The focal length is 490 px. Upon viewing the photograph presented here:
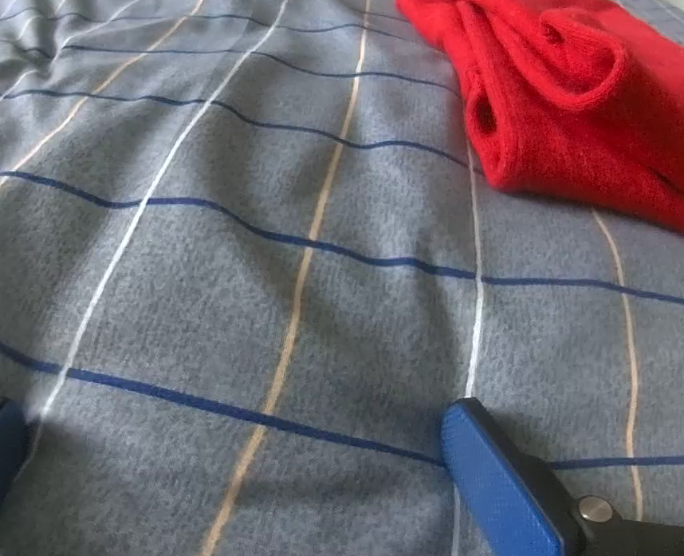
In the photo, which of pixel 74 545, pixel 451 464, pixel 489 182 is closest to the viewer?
pixel 74 545

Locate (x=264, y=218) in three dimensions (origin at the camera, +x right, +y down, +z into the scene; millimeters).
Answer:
(-20, -16, 127)

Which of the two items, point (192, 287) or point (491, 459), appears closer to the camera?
point (491, 459)

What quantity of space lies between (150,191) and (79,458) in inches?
2.92

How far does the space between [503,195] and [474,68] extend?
0.069 metres

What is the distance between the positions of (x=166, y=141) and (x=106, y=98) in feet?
0.134

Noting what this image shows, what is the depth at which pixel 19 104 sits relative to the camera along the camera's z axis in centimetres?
14.8

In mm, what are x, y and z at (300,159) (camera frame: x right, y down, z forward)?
(-12, -36, 148)

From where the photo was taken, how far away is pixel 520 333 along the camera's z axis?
4.53 inches

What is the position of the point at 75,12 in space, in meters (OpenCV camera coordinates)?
(-0.146, -0.156, 0.223)

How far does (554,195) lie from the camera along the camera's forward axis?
15.6 cm

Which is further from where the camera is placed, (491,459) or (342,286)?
(342,286)

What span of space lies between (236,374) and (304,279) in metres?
0.030

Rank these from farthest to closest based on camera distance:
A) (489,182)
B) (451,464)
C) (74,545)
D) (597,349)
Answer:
(489,182) > (597,349) > (451,464) > (74,545)

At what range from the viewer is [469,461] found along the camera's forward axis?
0.292ft

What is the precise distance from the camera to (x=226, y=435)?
0.089 metres

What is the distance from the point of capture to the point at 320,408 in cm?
9.6

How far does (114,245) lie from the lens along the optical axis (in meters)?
0.112

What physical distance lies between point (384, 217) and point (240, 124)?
59 mm

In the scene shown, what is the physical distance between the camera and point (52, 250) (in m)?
0.107

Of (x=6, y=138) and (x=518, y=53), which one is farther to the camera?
(x=518, y=53)

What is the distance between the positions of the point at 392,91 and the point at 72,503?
175 mm

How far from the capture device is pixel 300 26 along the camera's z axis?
0.743ft
